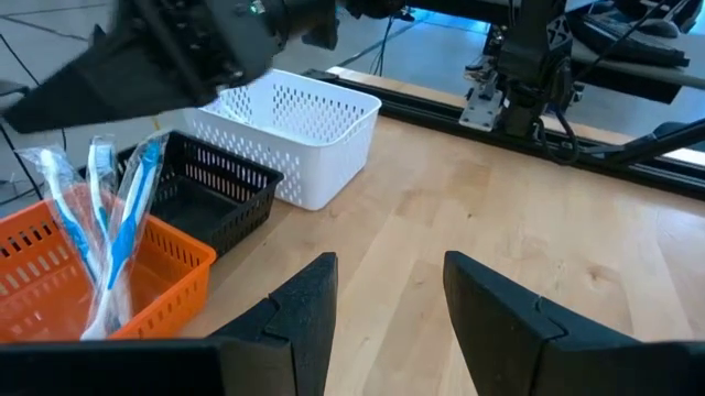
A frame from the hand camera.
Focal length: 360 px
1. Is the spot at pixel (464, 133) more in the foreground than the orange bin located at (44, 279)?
nope
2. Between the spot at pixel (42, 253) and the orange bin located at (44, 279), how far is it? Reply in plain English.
Straight-line distance, the orange bin located at (44, 279) to the spot at pixel (42, 253): 22 millimeters.
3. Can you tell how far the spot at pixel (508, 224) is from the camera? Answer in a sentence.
From the viewpoint of this photo, the spot at pixel (508, 224) is 393 millimeters away.
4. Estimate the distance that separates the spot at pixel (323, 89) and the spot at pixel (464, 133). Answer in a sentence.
The real-world distance between the spot at pixel (323, 89) and the spot at pixel (464, 133) is approximately 233 millimeters.
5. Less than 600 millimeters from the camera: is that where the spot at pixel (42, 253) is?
yep
